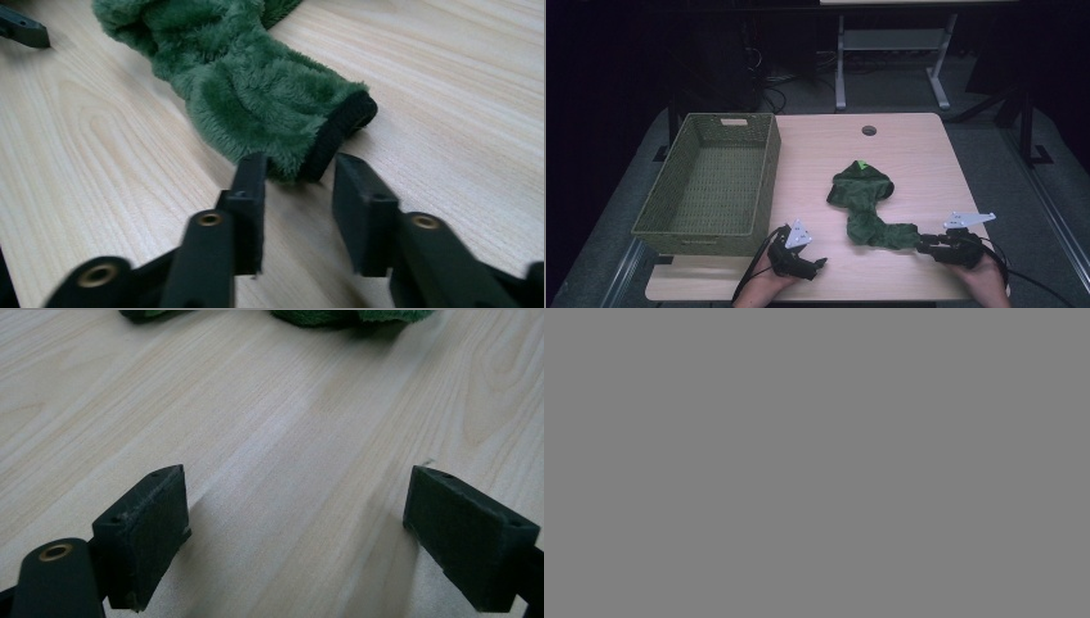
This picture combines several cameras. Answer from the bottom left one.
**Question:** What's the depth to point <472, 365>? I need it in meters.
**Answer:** I'd say 0.142 meters.

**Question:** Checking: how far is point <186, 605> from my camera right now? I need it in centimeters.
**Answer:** Around 9.1 centimeters.

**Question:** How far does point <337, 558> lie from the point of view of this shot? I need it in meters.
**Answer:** Maybe 0.098 meters.

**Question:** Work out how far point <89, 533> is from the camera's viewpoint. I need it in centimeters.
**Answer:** The depth is 10.1 centimeters.

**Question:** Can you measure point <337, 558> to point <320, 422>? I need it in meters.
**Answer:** Roughly 0.059 meters in a straight line.

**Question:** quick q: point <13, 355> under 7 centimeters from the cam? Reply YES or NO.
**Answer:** NO

